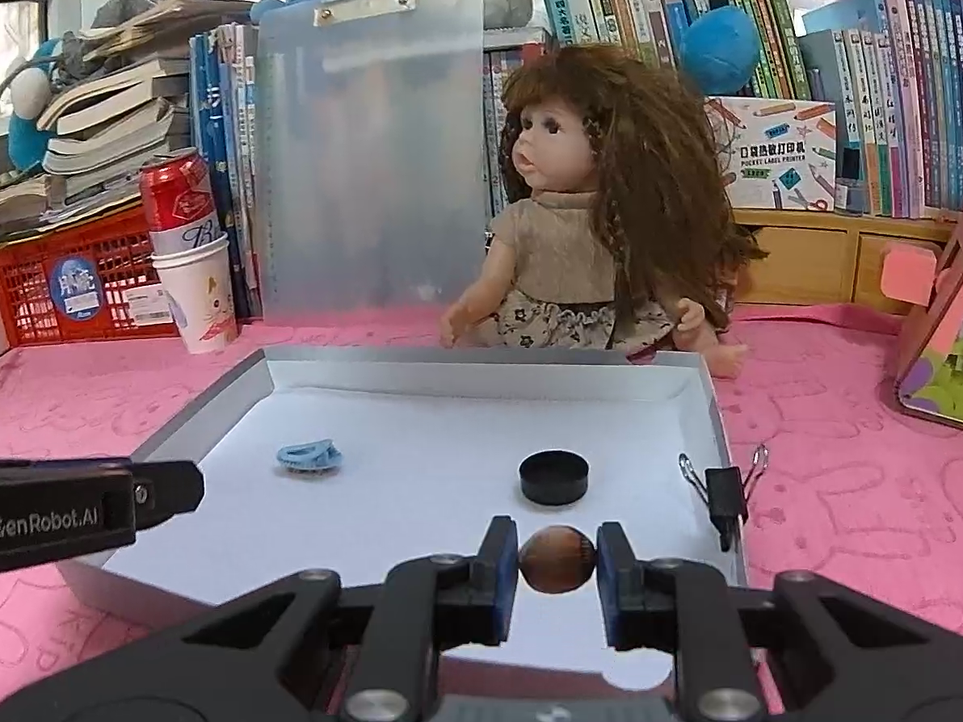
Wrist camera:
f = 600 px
Q1. To line the small blue clip at 309,456 up vertically with the long-haired doll in the picture, must the small blue clip at 309,456 slide to the left?
A1. No.

Q2. If this shot were printed on clear film and looked at from the front, would the long-haired doll appear on the left or right of the small blue clip at 309,456?
A2. Right.

Q3. Scanning upward from the bottom edge of the image, which of the long-haired doll or the small blue clip at 309,456 do you hit first?
A3. The small blue clip.

Q4. After rotating the image 180 degrees, does the black binder clip at 726,493 appear to the left of the black round cap at 552,476?
A4. Yes.

Q5. A lid slides in horizontally and hides the black binder clip at 726,493 only after hiding the black round cap at 552,476. From which side of the image does it enter: left or right?
A5. Left.

